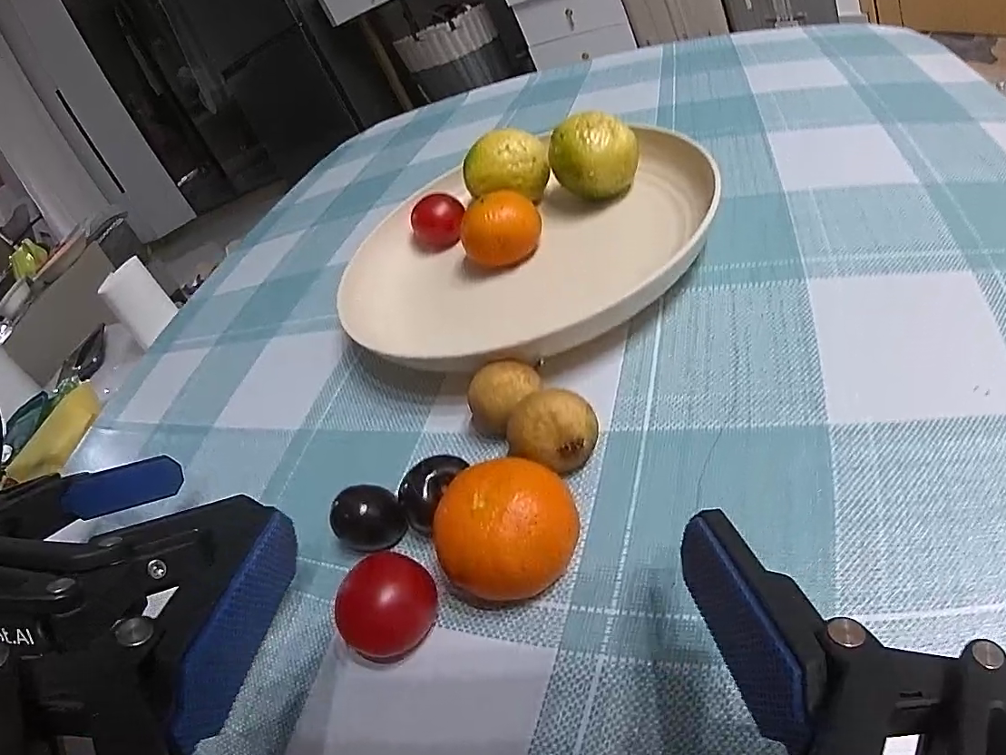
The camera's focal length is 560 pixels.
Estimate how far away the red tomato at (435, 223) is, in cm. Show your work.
Physical size ≈ 3.4 cm
Edges: (431, 253), (440, 193)
Size in pixels = √((440 - 431)² + (253 - 193)²) = 61 px
Depth = focal length · physical size / size in pixels = 560 · 3.4 / 61 = 31.2 cm
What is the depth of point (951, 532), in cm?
10.8
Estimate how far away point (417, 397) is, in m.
0.237
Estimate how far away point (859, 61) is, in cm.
31.7
